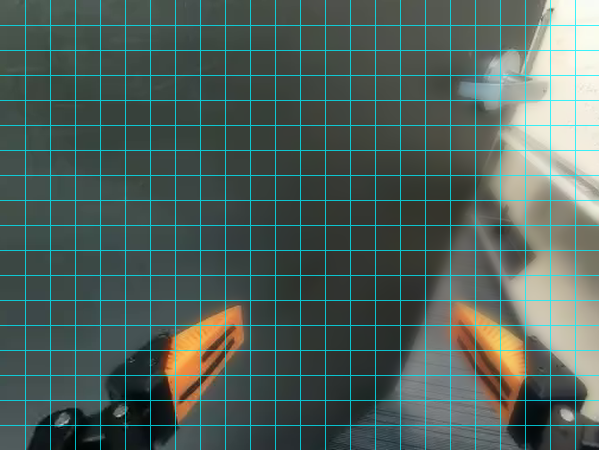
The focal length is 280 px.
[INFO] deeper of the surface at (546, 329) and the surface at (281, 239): The surface at (546, 329)
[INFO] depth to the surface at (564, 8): 112 centimeters
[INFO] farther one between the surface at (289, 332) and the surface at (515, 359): The surface at (289, 332)
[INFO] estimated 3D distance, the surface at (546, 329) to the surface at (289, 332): 122 centimeters
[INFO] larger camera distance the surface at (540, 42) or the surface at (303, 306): The surface at (540, 42)
